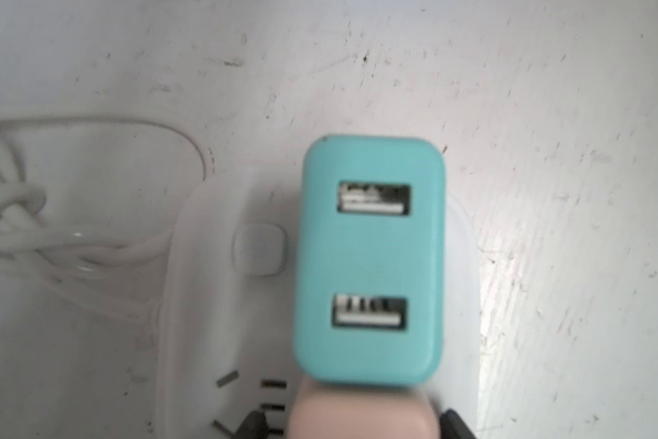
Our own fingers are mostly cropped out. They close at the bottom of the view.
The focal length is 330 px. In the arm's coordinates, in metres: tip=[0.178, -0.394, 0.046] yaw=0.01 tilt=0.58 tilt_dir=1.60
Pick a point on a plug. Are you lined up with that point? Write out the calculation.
Plug: pixel (387, 183)
Going straight down, the gripper lands at: (348, 385)
Error right in the image ≈ 0.009 m
Error up in the image ≈ 0.057 m
Image right, in the arm's axes = (cos(yaw), sin(yaw)) = (cos(0.01), sin(0.01)) = (1.000, 0.010)
Image up, in the arm's axes = (-sin(yaw), cos(yaw)) = (-0.010, 1.000)
Move = error right · image right + error up · image up = 0.009 · (1.000, 0.010) + 0.057 · (-0.010, 1.000) = (0.008, 0.057) m
New position = tip + move = (0.178, -0.394) + (0.008, 0.057) = (0.186, -0.337) m
Distance to move = √(0.008² + 0.057²) = 0.058 m
Lined up (within 0.02 m)? 0.058 ≥ 0.02, so no
